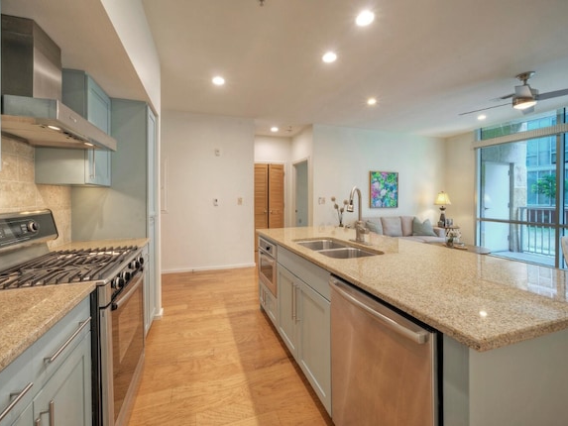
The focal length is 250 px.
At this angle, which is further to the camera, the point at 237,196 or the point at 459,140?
the point at 459,140

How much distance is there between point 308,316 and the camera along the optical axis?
5.16 ft

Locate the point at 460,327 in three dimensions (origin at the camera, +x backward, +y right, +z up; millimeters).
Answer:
(-706, 477, -312)

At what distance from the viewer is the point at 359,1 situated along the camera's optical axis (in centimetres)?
188

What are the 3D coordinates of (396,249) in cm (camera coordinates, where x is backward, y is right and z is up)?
(-177, 77, -25)

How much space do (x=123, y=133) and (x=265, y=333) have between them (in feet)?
7.22

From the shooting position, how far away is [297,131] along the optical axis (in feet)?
18.2

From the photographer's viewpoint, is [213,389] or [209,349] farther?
[209,349]

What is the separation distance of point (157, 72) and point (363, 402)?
3.08m

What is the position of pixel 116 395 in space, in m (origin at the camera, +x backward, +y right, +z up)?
(-1.16, -0.81, -0.88)

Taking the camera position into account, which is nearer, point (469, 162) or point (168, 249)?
point (168, 249)

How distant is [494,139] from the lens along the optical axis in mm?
5109

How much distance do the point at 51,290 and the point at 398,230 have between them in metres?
5.56

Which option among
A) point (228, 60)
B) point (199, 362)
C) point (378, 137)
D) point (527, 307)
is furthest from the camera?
point (378, 137)

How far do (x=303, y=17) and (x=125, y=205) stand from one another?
2177 millimetres

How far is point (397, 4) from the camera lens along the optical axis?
1928 mm

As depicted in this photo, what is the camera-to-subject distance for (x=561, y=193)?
4.32 m

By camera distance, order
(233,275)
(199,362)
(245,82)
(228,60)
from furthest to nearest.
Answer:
(233,275) > (245,82) > (228,60) > (199,362)

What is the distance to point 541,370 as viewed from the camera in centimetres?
80

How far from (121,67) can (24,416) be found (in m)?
1.85

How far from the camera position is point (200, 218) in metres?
4.27

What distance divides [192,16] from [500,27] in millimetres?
2623

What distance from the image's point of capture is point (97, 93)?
1824mm
